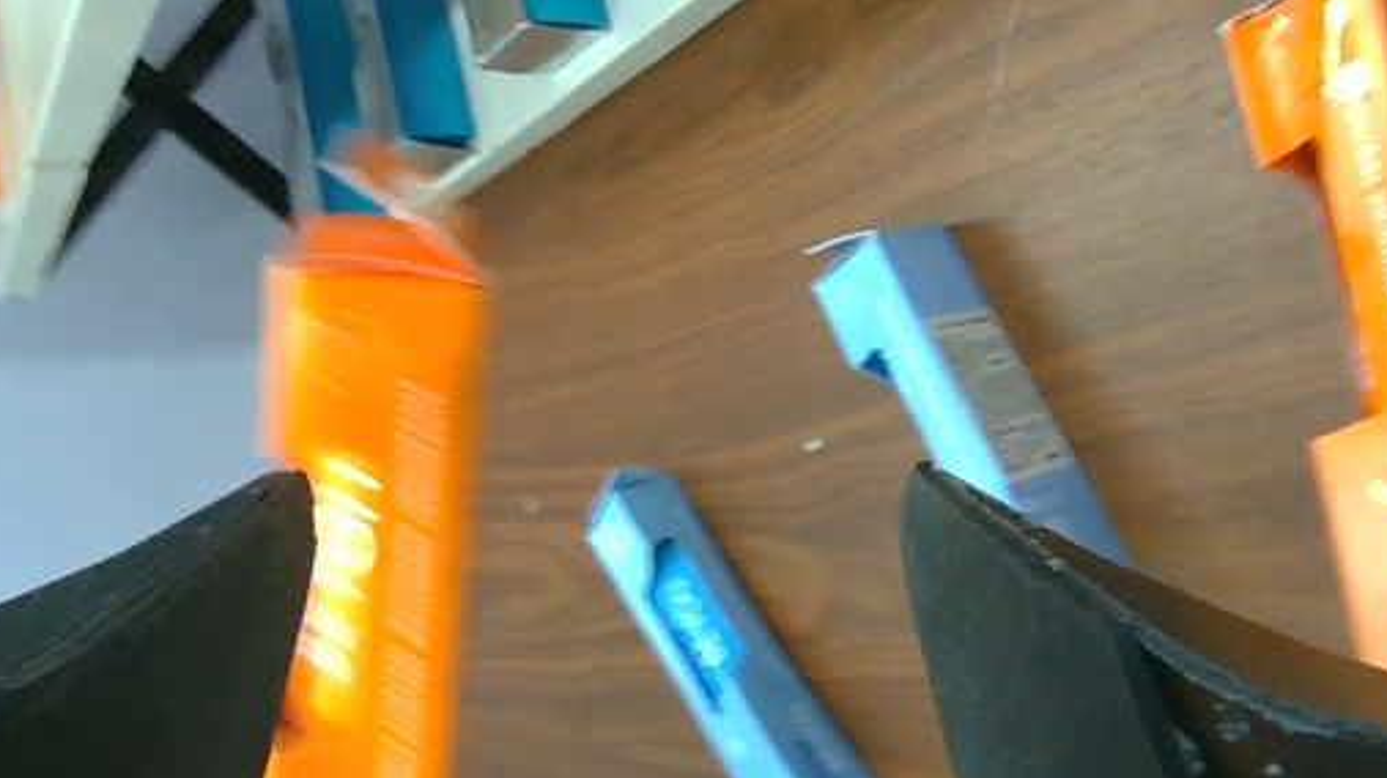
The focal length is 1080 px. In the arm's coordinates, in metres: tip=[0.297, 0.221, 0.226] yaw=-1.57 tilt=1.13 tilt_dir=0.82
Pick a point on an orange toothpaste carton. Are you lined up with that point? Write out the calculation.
Orange toothpaste carton: pixel (376, 299)
Where the gripper would land, going straight down: (1334, 337)
Offset right in the picture: about -0.053 m
Offset up in the picture: about 0.021 m
Picture right, in the arm's axes = (cos(yaw), sin(yaw)) = (cos(-1.57), sin(-1.57)) = (0.001, -1.000)
Picture up, in the arm's axes = (-sin(yaw), cos(yaw)) = (1.000, 0.001)
Move = offset right * picture right + offset up * picture up = -0.053 * (0.001, -1.000) + 0.021 * (1.000, 0.001) = (0.021, 0.053) m
New position = tip + move = (0.297, 0.221) + (0.021, 0.053) = (0.318, 0.274) m
Length of the move = sqrt(0.021^2 + 0.053^2) = 0.057 m
Lined up (within 0.02 m)? 0.057 >= 0.02, so no
